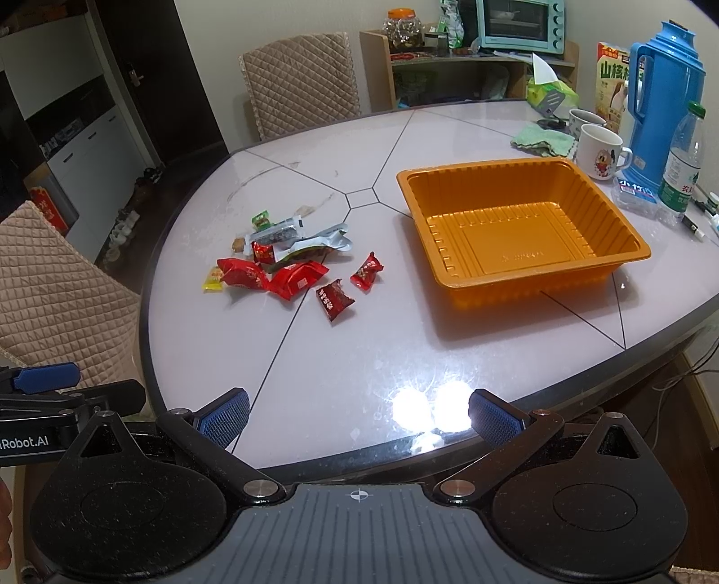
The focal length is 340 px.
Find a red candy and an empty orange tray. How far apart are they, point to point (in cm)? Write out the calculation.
Red candy: pixel (366, 271), depth ~ 38.5 cm
Empty orange tray: pixel (530, 225), depth ~ 41.6 cm
Difference across the image ~ 24.3 cm
Depth difference = 41.6 - 38.5 = 3.1 cm
Straight-line distance = sqrt(difference across the image**2 + depth difference**2) = sqrt(24.3**2 + 3.1**2) = 24.5 cm
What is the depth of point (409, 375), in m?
0.319
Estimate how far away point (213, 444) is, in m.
0.070
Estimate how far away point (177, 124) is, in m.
2.452
